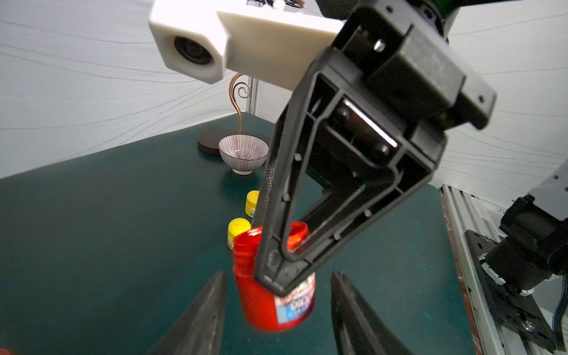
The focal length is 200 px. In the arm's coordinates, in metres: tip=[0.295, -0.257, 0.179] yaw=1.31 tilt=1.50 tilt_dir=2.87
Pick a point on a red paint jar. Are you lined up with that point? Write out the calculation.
Red paint jar: pixel (267, 301)
Spot straight below the gripper: (281, 284)
Gap right in the image ≈ -0.007 m
Gap up in the image ≈ -0.010 m
Image right, in the arm's axes = (cos(yaw), sin(yaw)) = (cos(1.31), sin(1.31)) = (0.258, 0.966)
Image up, in the arm's axes = (-sin(yaw), cos(yaw)) = (-0.966, 0.258)
Move = gap right × image right + gap up × image up = -0.007 × (0.258, 0.966) + (-0.010) × (-0.966, 0.258) = (0.008, -0.009) m
Target = tip + move = (0.295, -0.257) + (0.008, -0.009) = (0.303, -0.266) m
Length of the move = √(0.008² + (-0.009)²) = 0.012 m
Lined up (within 0.02 m)? 0.012 < 0.02, so yes
